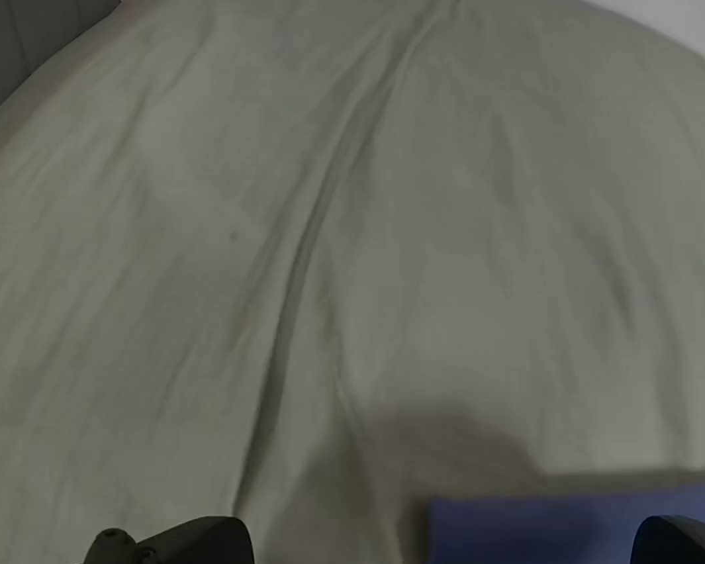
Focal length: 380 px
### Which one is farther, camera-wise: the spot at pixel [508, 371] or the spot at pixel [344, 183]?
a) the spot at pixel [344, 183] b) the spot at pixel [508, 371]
a

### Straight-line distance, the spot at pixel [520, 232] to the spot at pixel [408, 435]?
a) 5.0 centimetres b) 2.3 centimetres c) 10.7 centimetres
c

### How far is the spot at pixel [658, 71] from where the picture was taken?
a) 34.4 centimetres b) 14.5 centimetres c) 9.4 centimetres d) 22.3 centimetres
a

